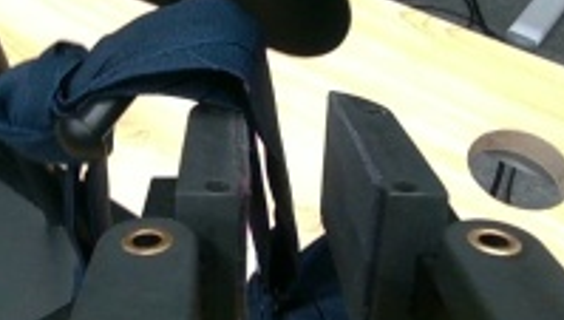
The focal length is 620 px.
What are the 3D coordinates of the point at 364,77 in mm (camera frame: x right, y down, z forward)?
(45, -46, 348)

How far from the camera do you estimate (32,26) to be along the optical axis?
36.8cm

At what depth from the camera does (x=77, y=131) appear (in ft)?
0.290

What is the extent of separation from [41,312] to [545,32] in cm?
130.3

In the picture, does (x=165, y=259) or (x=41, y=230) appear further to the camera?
(x=41, y=230)

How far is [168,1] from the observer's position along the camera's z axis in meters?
0.118

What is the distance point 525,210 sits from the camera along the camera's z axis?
11.72 inches

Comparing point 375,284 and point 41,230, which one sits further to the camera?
point 41,230

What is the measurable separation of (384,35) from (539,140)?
106mm

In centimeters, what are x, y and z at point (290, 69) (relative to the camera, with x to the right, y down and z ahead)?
(0.4, -5.2, 35.0)

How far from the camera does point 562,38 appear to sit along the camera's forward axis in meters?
1.355

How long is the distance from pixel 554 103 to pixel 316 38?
0.896 ft

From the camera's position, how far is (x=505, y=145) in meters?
0.324

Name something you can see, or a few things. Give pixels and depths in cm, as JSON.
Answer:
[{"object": "cloth", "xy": [160, 63], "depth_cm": 8.3}]

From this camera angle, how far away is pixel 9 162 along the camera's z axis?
11.58 inches

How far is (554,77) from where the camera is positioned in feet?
1.157

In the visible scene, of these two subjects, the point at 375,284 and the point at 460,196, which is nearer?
the point at 375,284

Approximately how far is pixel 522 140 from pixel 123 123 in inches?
8.17
